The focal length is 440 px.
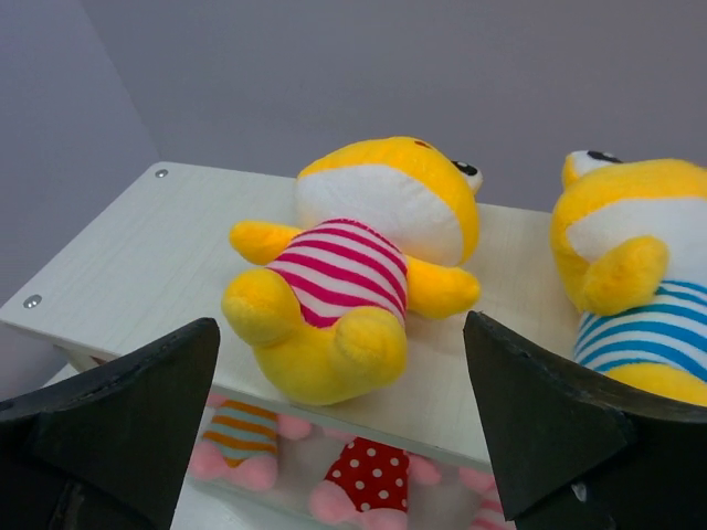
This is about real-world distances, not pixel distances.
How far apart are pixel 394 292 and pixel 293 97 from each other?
0.387 meters

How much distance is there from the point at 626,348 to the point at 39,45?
2.323ft

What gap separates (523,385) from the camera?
9.9 cm

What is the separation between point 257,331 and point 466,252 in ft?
0.409

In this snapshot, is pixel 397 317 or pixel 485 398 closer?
pixel 485 398

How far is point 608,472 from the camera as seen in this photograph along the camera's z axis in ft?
0.215

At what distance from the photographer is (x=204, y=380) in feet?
0.447

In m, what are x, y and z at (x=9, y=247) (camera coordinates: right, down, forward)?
(-0.477, -0.028, 0.594)

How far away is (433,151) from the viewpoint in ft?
0.828

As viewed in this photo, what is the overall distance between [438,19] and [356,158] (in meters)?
0.205

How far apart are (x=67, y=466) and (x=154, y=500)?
0.121 ft

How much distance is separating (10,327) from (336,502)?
0.299 meters

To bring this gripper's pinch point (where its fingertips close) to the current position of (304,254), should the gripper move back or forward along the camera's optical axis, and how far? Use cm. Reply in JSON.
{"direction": "forward", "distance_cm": 7.1}

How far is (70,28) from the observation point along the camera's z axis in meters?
0.571

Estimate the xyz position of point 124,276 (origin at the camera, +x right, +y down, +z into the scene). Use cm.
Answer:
(-16.9, 0.6, 31.7)

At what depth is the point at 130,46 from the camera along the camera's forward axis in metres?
0.612

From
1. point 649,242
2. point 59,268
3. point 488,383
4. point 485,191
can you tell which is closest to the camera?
point 488,383

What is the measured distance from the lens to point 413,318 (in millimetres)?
272

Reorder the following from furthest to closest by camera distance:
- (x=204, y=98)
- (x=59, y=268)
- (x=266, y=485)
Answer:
(x=204, y=98) > (x=266, y=485) > (x=59, y=268)

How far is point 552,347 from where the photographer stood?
0.811 feet

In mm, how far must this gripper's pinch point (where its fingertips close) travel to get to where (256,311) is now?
56

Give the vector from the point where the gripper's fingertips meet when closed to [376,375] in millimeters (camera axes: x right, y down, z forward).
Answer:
(14, 27, 37)

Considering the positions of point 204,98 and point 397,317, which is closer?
point 397,317

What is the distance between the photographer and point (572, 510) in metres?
0.077

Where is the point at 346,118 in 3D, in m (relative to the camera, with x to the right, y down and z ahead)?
(-0.011, -0.172, 0.501)

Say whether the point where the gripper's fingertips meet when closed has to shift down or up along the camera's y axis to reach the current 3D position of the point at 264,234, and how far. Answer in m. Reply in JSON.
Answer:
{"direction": "up", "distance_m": 0.039}

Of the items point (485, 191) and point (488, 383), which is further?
point (485, 191)
